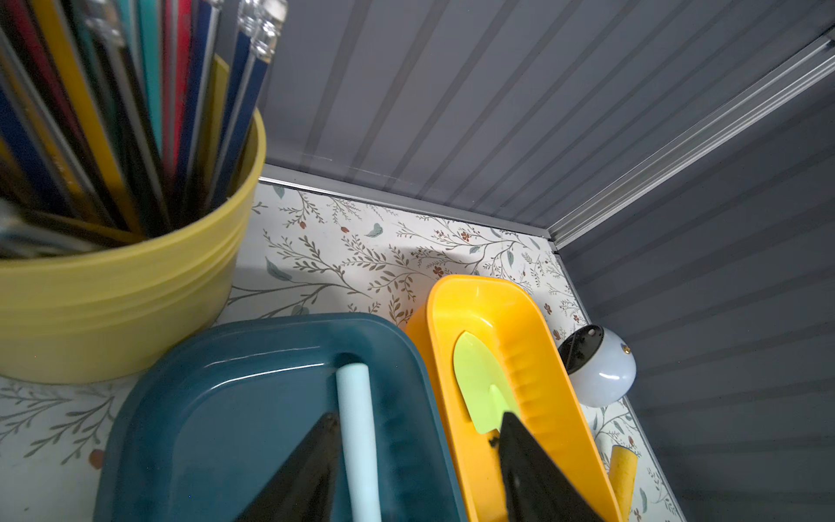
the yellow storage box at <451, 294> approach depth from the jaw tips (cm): 19
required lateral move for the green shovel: right
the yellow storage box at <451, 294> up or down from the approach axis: down
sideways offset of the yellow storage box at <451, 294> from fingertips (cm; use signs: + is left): -4
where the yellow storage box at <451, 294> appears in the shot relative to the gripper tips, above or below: above
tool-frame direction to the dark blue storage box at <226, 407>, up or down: down
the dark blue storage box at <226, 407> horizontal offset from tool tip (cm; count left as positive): 12
